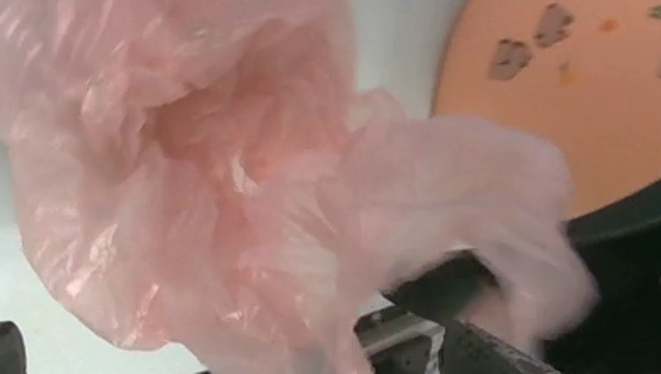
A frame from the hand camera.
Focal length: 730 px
Question: distance from camera to the spot at [505, 262]?
Answer: 238mm

Question: is the spot at [570, 167] closer than 400mm to the camera
Return a boolean.
Answer: false

Question: Give the depth of the spot at [520, 34] relative to the camera.
Answer: 546mm

Question: If you measured from the camera, would the spot at [486, 11] or the spot at [656, 322] be closer?
Answer: the spot at [656, 322]

Question: please estimate depth for the spot at [537, 286]
Answer: 241mm

